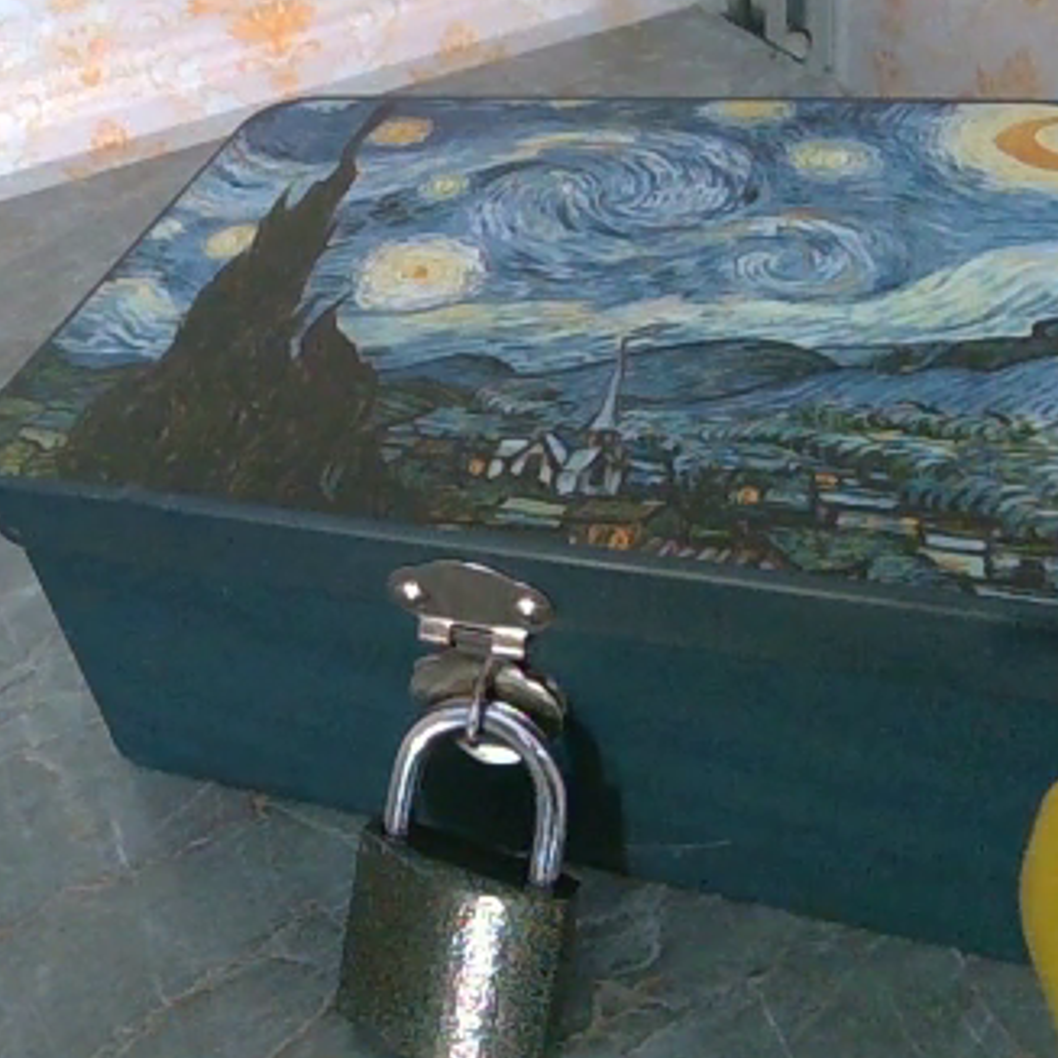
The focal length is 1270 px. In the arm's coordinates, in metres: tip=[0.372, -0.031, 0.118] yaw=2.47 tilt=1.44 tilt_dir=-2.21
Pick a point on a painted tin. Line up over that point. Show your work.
Painted tin: at (639, 344)
Where the gripper would land: below the picture
Offset right in the picture ≈ 0.032 m
Offset up in the picture ≈ 0.101 m
Picture right, in the arm's axes = (cos(yaw), sin(yaw)) = (cos(2.47), sin(2.47)) = (-0.783, 0.622)
Picture up, in the arm's axes = (-sin(yaw), cos(yaw)) = (-0.622, -0.783)
Move = offset right * picture right + offset up * picture up = 0.032 * (-0.783, 0.622) + 0.101 * (-0.622, -0.783) = (-0.088, -0.059) m
Goal = tip + move = (0.372, -0.031) + (-0.088, -0.059) = (0.284, -0.090) m
Distance to move = sqrt((-0.088)^2 + (-0.059)^2) = 0.106 m
Lined up already (within 0.02 m)? 0.106 >= 0.02, so no
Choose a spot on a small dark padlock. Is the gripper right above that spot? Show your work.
Small dark padlock: at (467, 949)
Where the gripper would land: below the picture
Offset right in the picture ≈ -0.005 m
Offset up in the picture ≈ 0.040 m
Picture right, in the arm's axes = (cos(yaw), sin(yaw)) = (cos(2.47), sin(2.47)) = (-0.783, 0.622)
Picture up, in the arm's axes = (-sin(yaw), cos(yaw)) = (-0.622, -0.783)
Move = offset right * picture right + offset up * picture up = -0.005 * (-0.783, 0.622) + 0.040 * (-0.622, -0.783) = (-0.021, -0.034) m
Goal = tip + move = (0.372, -0.031) + (-0.021, -0.034) = (0.351, -0.065) m
Distance to move = sqrt((-0.021)^2 + (-0.034)^2) = 0.040 m
Lined up (within 0.02 m)? 0.040 >= 0.02, so no
